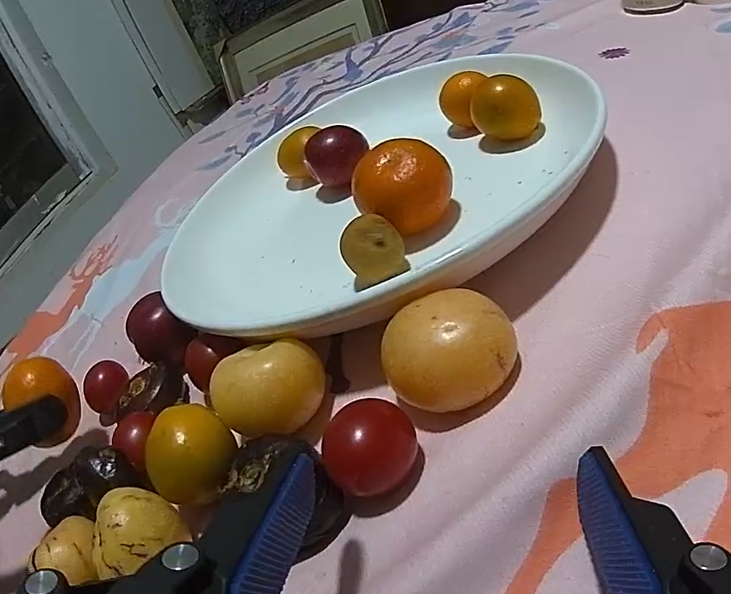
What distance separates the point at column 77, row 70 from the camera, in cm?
Approx. 126.6 centimetres.
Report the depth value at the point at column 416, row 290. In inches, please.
Approx. 6.6 inches.
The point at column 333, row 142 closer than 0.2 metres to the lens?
No.
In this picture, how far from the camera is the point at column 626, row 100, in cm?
Approx. 26.5 centimetres.
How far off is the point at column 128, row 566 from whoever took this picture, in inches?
Approx. 5.4 inches.
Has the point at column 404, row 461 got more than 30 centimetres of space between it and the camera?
No.
